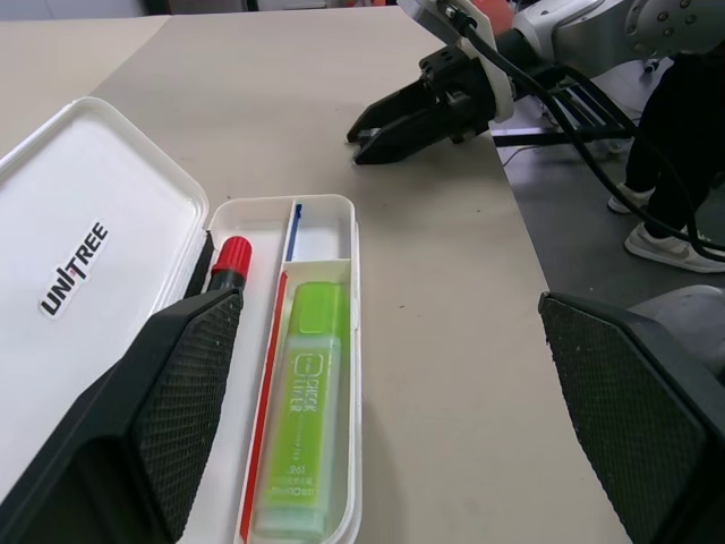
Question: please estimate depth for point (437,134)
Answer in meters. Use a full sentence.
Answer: Looking through the camera, point (437,134) is about 0.312 m away.

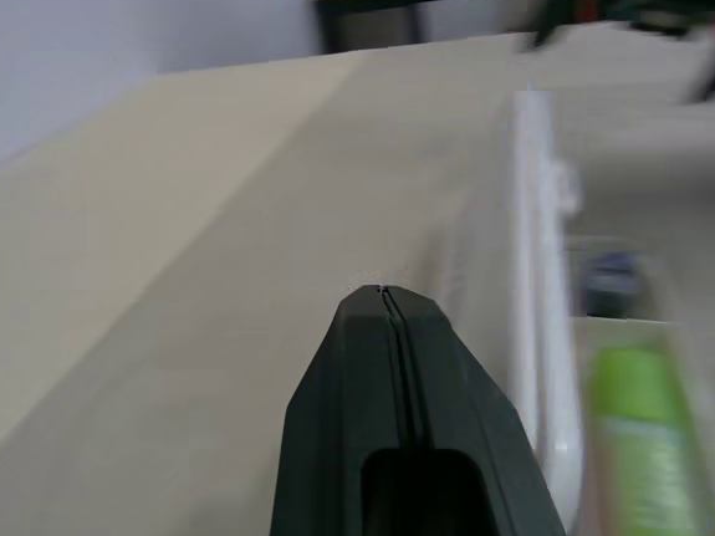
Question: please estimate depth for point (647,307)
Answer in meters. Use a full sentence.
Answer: Looking through the camera, point (647,307) is about 0.223 m away.

